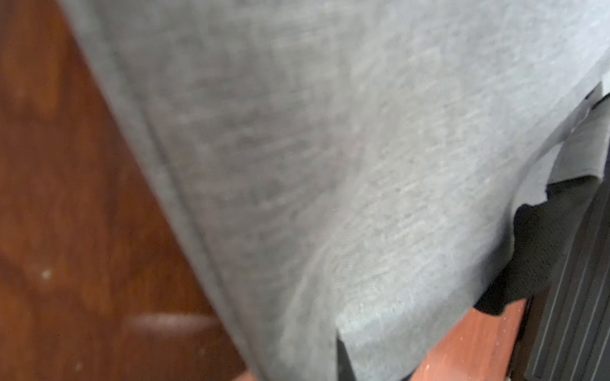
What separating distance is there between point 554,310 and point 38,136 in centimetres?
47.0

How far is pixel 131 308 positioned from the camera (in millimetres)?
73

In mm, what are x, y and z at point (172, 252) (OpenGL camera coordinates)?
(-29, -13, -74)

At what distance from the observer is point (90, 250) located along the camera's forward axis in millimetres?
64

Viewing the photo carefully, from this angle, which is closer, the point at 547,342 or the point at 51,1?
the point at 51,1

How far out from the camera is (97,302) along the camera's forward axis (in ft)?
0.224

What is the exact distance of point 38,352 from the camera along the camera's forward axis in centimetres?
6.5

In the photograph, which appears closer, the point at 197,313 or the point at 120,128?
the point at 120,128

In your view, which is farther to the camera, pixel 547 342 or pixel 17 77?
pixel 547 342

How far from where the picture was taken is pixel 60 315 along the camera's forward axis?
6.5cm

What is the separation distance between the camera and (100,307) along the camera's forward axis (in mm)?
69

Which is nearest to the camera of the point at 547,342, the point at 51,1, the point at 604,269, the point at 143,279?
the point at 51,1

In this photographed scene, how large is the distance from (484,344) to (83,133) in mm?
347

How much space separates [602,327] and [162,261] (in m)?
0.446

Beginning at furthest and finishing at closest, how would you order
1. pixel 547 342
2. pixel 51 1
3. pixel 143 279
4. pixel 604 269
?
pixel 547 342
pixel 604 269
pixel 143 279
pixel 51 1

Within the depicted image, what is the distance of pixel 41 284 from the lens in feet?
0.203

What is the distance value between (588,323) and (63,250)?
1.517 ft

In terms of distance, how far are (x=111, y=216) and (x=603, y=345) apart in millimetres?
465

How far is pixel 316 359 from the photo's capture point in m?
0.084

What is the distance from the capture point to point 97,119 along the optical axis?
0.059m

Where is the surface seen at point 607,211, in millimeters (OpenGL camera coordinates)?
(319, -21, -316)

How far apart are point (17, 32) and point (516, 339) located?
502 mm

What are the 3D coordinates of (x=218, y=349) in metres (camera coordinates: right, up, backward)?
(-0.023, -0.039, -0.090)
